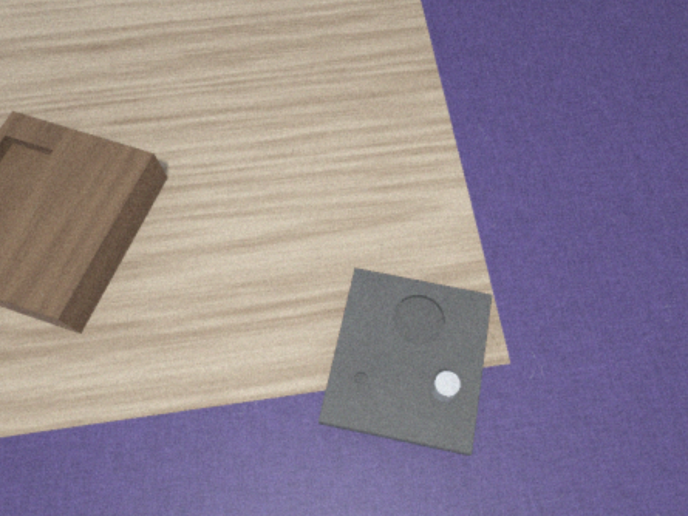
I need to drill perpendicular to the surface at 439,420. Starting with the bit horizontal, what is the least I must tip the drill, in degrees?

90 degrees.

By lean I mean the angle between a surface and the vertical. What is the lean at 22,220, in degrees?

90 degrees.

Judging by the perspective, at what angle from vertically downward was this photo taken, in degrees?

24 degrees.

